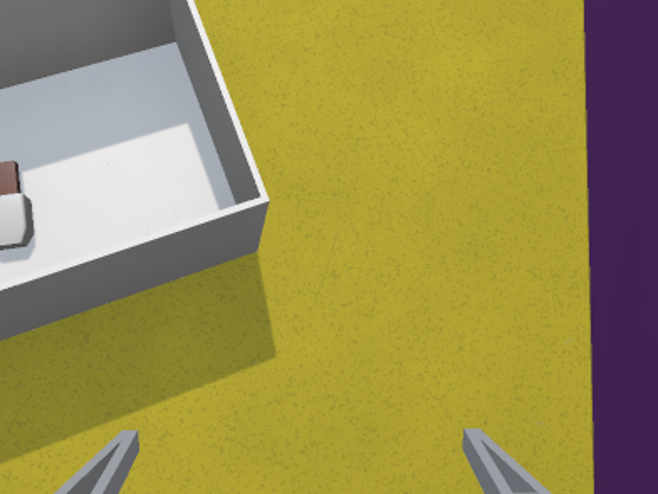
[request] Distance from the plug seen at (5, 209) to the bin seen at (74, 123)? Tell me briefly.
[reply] 5.4 centimetres
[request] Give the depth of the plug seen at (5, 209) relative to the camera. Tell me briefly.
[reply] About 24.1 centimetres from the camera.
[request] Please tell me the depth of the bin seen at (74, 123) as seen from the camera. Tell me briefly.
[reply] Estimated at 26.7 centimetres.
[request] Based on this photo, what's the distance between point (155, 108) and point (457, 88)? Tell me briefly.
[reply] Around 16.2 centimetres.
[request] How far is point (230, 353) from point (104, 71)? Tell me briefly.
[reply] I get 15.5 centimetres.
